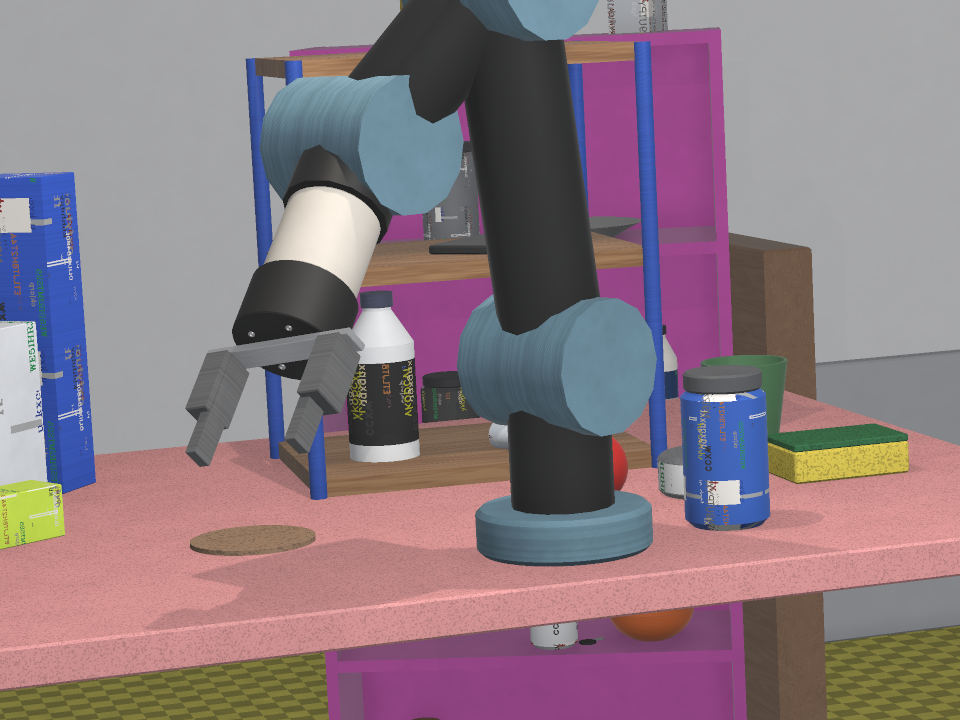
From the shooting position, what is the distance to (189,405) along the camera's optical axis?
6.173ft

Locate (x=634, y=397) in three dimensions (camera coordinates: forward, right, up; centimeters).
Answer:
(202.5, 11.8, -2.9)

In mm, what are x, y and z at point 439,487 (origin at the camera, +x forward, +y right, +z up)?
(2351, -36, -114)

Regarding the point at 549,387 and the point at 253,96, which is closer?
the point at 549,387

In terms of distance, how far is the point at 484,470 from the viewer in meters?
2.361

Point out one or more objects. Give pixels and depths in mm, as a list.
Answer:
- coaster (252, 540): 2137 mm
- bottle (383, 386): 2394 mm

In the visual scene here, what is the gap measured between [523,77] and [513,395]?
244 millimetres

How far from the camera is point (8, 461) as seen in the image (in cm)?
233.6

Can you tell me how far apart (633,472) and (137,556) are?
491 mm

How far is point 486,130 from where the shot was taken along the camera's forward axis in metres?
1.973

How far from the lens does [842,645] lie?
524.9cm

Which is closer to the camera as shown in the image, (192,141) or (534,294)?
(534,294)

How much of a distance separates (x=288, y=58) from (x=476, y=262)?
261mm

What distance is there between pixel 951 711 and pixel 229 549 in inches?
113.11

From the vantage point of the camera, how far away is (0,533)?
2.170m

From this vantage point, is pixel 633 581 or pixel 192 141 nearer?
pixel 633 581

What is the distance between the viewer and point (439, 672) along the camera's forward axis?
4.259m

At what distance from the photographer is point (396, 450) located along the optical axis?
2404mm
